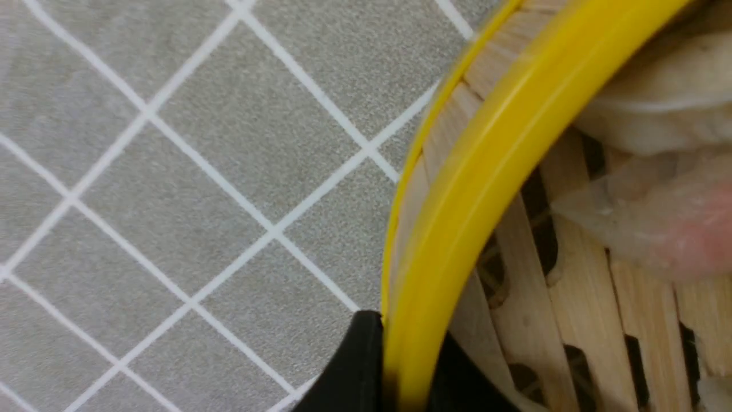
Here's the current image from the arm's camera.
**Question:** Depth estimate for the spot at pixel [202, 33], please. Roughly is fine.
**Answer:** 14 cm.

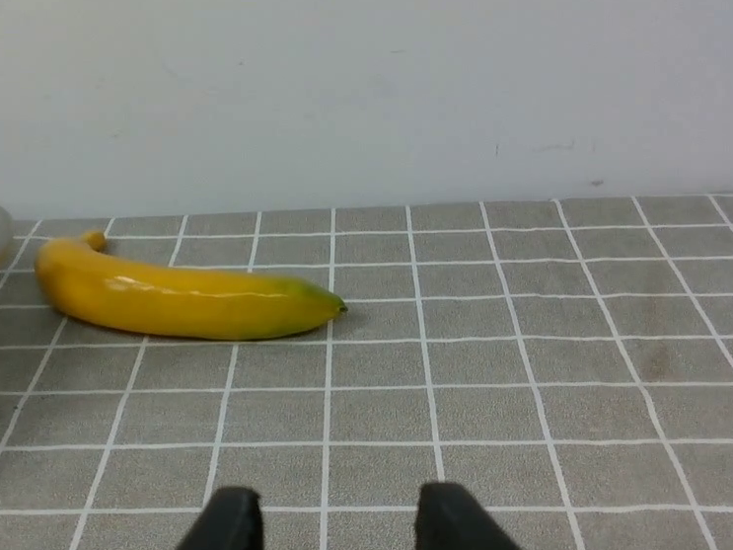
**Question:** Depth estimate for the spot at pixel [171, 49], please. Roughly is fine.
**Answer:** 54 cm.

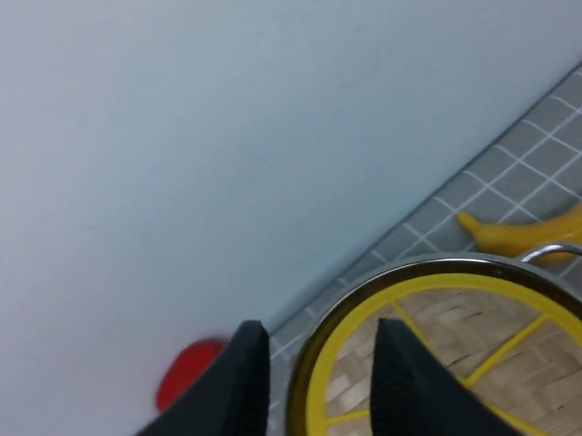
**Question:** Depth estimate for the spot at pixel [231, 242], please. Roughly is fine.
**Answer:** 44 cm.

